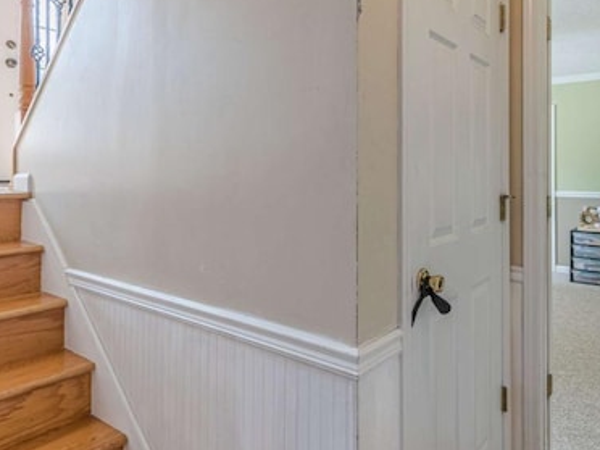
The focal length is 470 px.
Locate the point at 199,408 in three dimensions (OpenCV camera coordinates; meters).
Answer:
(-0.26, 0.50, 1.42)

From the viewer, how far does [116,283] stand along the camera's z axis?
5.59 ft

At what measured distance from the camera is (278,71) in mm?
1093

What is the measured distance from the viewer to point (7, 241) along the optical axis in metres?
2.23

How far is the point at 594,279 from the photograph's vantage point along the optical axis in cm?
495

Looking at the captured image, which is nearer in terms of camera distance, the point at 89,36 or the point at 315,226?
the point at 315,226

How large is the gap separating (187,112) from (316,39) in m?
0.50

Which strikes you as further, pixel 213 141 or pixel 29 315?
pixel 29 315

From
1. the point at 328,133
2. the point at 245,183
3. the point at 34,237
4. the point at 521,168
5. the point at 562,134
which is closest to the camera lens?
the point at 328,133

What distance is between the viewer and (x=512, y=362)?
5.90 ft

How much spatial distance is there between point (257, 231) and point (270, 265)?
0.29 feet

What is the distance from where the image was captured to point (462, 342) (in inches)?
58.0

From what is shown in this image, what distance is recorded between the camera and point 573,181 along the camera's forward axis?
5.48m

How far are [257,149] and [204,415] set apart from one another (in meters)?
0.76

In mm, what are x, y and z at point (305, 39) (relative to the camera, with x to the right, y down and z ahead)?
(15, -414, 1024)

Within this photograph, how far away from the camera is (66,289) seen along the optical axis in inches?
77.3

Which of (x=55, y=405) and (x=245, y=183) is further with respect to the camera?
(x=55, y=405)

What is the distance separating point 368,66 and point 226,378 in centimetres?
87

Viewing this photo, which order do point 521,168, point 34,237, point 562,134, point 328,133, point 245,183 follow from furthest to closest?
1. point 562,134
2. point 34,237
3. point 521,168
4. point 245,183
5. point 328,133

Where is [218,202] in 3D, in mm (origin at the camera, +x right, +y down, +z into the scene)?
(-206, -65, 1297)

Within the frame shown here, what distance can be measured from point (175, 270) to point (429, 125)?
85cm

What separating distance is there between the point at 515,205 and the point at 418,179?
30.2 inches

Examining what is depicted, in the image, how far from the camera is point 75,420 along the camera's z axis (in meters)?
1.82
